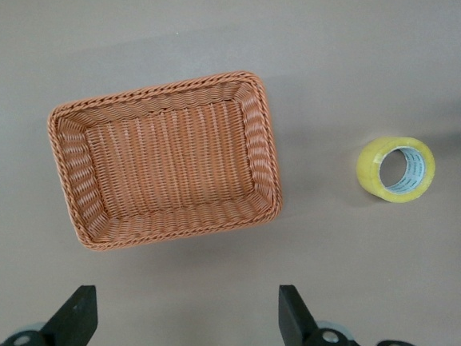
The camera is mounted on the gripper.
Judged by actual dimensions rather than image size, the smaller of the brown basket at (168, 161) and the tape is the tape.
from the camera's view, the tape is, relative to the brown basket at (168, 161), on the right.
